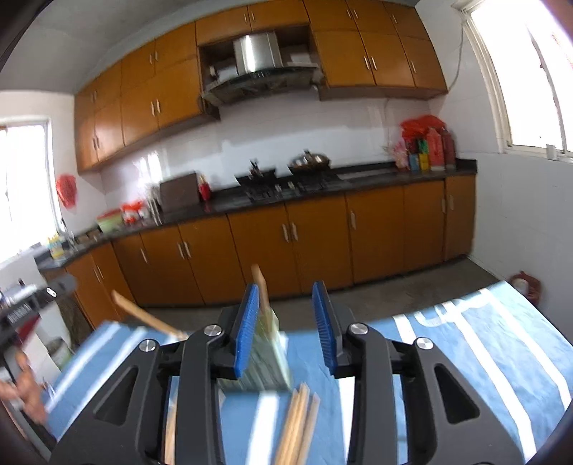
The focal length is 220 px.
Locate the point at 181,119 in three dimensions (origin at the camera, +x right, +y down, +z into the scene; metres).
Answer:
(-0.798, -0.858, 1.383)

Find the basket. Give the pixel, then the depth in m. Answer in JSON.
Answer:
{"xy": [267, 358], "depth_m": 0.272}

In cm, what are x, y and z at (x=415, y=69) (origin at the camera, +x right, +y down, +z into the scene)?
(105.3, -132.5, 119.9)

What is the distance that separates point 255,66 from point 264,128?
570 mm

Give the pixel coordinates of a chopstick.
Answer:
[260, 283]

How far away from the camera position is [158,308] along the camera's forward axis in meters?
1.687

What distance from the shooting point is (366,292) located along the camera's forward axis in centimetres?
149.4

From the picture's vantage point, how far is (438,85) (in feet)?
4.001

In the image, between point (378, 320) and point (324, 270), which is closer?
point (378, 320)

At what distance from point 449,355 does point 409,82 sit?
1.843 meters

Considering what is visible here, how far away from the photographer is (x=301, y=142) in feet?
5.843

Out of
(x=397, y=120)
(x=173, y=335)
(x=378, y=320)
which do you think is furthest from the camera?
(x=397, y=120)

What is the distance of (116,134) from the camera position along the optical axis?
1.396 metres

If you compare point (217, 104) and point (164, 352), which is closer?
point (164, 352)

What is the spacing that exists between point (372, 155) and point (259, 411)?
1.978m

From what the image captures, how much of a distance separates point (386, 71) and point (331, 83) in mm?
486

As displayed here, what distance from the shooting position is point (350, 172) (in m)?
1.829

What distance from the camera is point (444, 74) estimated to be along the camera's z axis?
1.154 metres

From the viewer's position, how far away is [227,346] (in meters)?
0.076
